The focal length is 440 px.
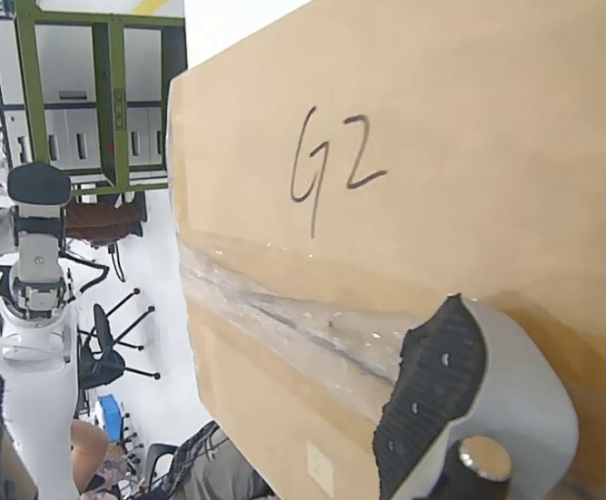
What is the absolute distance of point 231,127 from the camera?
214 millimetres

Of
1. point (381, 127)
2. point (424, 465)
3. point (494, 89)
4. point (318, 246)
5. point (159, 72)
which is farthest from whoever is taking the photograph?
point (159, 72)

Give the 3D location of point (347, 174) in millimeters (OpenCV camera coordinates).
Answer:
(14, -25, 150)

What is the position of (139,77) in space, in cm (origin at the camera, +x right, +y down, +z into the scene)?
(-66.5, -71.5, 173.3)

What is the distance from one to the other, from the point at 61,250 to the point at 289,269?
319 millimetres

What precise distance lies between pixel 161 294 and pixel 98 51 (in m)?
1.814

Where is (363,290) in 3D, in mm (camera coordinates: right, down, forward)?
(19, 14, 149)

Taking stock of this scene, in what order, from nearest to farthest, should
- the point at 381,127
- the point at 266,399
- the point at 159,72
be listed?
the point at 381,127 → the point at 266,399 → the point at 159,72

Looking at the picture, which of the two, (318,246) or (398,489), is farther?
(318,246)

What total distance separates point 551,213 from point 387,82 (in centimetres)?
5.8

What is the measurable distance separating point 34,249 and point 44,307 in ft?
0.199

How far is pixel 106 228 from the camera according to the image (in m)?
3.025

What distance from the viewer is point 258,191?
201 mm

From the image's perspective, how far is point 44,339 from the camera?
18.26 inches

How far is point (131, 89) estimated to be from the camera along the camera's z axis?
5.718 ft

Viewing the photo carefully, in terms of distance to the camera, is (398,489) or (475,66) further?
(475,66)

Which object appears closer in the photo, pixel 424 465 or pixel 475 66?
pixel 424 465

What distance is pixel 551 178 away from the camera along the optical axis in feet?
0.331

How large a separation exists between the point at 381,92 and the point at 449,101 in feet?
0.079

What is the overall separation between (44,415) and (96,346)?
131.18 inches

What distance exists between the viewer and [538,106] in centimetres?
10.1

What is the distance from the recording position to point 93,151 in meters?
1.819

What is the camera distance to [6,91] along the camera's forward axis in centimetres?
159.1
